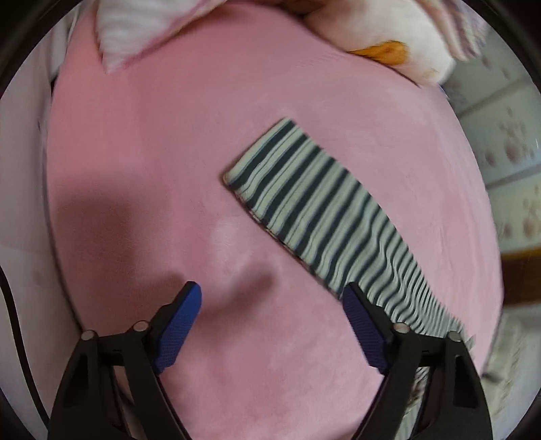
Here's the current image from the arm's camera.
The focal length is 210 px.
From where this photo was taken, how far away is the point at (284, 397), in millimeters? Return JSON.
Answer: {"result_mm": 143}
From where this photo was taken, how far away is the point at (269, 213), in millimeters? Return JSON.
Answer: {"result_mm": 163}
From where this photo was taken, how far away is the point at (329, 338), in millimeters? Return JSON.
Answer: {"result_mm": 169}
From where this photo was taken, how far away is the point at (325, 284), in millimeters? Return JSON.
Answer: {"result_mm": 176}
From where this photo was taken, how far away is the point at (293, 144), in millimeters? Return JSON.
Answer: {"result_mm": 184}
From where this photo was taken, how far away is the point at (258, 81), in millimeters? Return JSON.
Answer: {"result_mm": 188}
